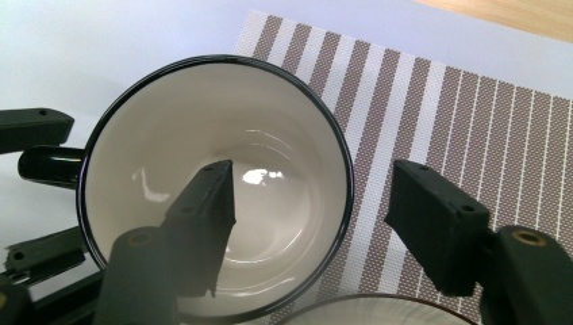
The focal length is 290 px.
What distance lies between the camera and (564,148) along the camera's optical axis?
197 millimetres

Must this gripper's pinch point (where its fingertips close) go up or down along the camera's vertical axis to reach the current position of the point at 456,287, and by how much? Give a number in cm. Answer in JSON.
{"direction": "down", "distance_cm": 2.5}

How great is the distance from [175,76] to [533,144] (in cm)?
22.8

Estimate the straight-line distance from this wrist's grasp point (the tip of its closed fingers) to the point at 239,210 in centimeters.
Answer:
8.6

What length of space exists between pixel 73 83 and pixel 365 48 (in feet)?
0.693

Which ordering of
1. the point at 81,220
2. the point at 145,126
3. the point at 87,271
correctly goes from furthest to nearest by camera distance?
the point at 87,271, the point at 145,126, the point at 81,220

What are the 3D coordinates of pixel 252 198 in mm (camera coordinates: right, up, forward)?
(-22, -23, 187)

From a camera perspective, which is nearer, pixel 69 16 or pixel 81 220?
pixel 81 220

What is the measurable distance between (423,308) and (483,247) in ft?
0.325

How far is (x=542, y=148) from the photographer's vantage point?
0.197 meters

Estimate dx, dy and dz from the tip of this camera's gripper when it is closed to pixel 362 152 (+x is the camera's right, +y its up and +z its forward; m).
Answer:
(0.042, 0.013, 0.083)

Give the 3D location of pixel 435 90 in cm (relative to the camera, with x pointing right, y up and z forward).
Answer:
(10.6, 5.1, 20.6)

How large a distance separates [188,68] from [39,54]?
0.187 metres

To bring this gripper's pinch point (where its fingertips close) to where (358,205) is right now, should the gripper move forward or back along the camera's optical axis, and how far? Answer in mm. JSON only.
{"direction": "forward", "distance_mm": 76}

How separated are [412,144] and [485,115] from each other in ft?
0.187

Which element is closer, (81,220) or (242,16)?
(81,220)

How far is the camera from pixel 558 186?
191 millimetres

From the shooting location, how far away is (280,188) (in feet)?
0.618

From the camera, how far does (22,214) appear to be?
7.33 inches

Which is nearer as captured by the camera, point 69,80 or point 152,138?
point 152,138

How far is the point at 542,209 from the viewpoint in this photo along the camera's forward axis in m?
0.188

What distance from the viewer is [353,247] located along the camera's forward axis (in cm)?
18.2

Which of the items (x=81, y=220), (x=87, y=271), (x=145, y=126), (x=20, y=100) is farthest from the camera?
(x=20, y=100)

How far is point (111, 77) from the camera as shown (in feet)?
0.684

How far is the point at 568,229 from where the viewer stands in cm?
18.5

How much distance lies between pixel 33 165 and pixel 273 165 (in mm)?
115

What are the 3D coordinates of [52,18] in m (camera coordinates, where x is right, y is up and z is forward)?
(-0.176, 0.108, 0.220)
